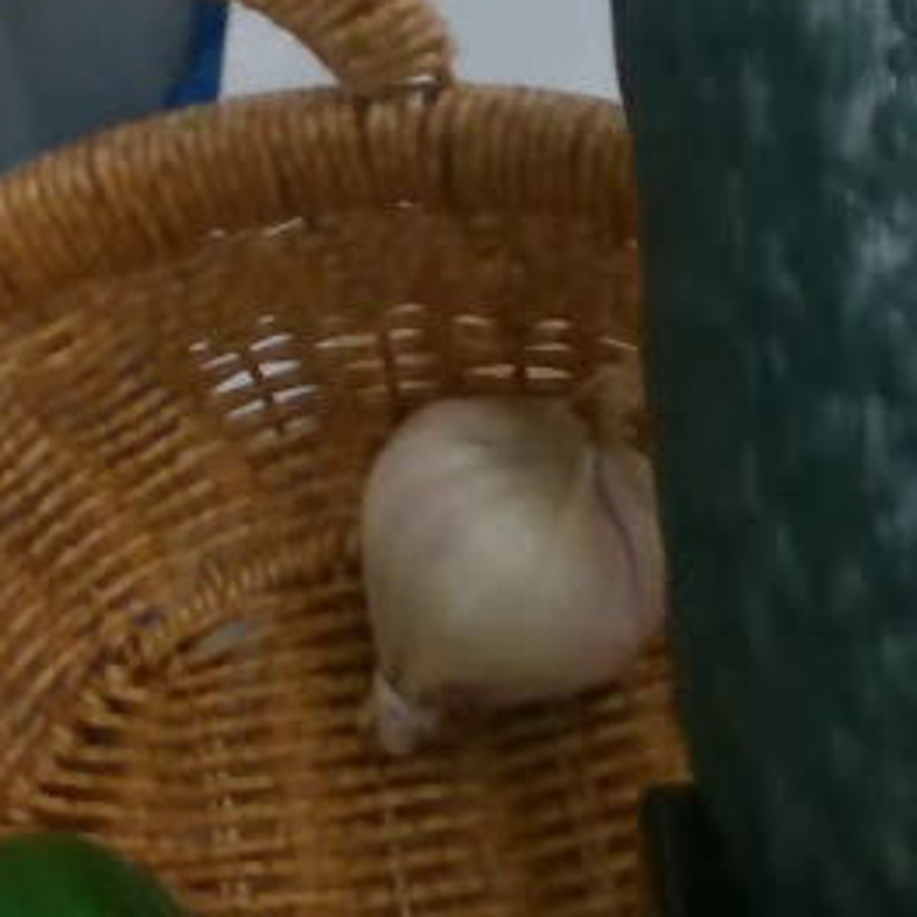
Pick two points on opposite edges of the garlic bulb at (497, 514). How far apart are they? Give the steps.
True size ≈ 5.2 cm
Opposite edges: (471, 396), (541, 703)
Size in the image = sqrt((541 - 471)^2 + (703 - 396)^2) = 315 px
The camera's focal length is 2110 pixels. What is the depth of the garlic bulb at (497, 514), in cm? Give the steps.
Distance from the camera = focal length * true size / size in the image = 2110 * 5.2 / 315 = 34.8 cm
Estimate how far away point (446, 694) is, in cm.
34.0
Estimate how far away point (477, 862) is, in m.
0.345
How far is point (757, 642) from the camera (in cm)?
14.5
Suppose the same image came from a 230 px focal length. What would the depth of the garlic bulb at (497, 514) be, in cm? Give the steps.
Distance from the camera = focal length * true size / size in the image = 230 * 5.2 / 315 = 3.8 cm
